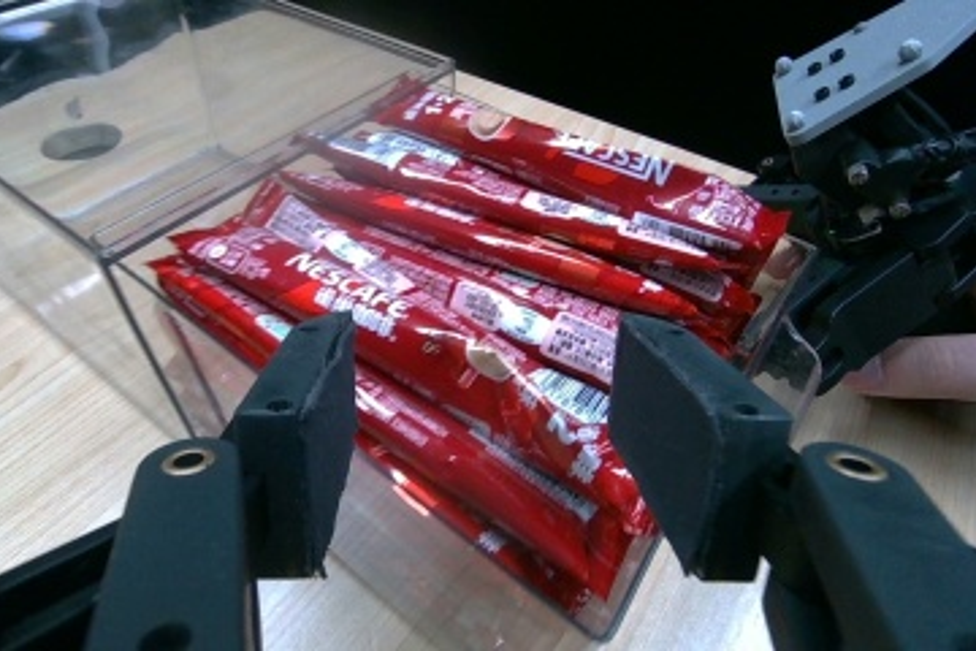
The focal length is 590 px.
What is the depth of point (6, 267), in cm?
25.3
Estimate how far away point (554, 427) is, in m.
0.124
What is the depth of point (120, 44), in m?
0.303
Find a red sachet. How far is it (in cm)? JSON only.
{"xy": [679, 199], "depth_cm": 17.8}
